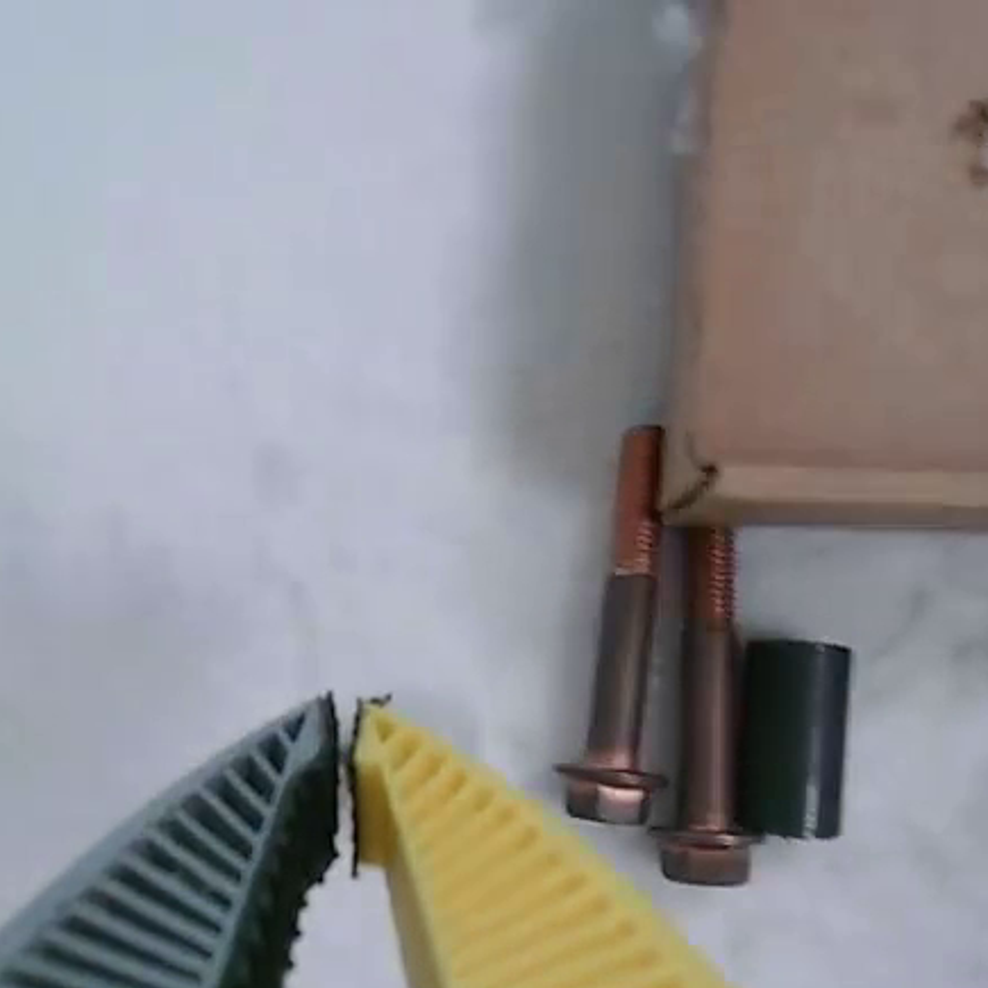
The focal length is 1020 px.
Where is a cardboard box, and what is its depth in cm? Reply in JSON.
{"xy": [900, 489], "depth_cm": 15.6}
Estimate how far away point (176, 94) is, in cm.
23.4
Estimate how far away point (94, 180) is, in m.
0.232
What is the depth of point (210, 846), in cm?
10.0
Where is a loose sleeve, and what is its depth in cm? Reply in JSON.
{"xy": [793, 739], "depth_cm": 18.1}
